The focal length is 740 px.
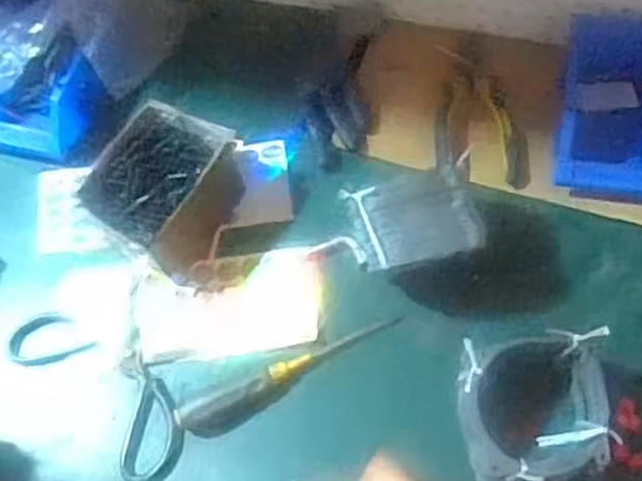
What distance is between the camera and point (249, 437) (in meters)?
0.704

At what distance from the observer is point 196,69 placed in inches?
33.25

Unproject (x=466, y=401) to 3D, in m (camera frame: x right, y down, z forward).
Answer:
(0.124, 0.138, 0.627)

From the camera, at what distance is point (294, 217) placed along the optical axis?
2.584 feet

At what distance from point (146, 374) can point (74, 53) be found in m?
0.340

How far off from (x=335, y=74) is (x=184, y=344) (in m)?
0.327

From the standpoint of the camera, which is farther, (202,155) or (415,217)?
(202,155)

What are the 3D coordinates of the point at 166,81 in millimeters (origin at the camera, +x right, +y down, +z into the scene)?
(-174, -179, 843)

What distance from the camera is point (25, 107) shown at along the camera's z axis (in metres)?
0.845

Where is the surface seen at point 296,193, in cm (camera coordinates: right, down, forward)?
(-2.6, -5.1, 79.6)

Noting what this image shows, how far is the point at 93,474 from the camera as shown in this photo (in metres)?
0.694

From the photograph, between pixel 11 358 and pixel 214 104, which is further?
pixel 214 104

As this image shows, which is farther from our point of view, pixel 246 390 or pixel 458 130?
pixel 458 130

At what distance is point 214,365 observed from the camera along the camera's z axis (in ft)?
2.339

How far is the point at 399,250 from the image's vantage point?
0.651 meters

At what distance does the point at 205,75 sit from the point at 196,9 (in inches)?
2.92

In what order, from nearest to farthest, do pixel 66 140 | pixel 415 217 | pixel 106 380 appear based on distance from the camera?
pixel 415 217
pixel 106 380
pixel 66 140

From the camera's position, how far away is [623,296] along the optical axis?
0.707 m

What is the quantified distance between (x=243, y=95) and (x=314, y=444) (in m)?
0.386

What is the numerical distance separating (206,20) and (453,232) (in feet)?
1.293

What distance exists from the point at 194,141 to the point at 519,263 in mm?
346

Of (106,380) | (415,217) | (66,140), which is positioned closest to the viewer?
(415,217)

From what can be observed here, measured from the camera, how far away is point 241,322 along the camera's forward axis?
0.730 metres
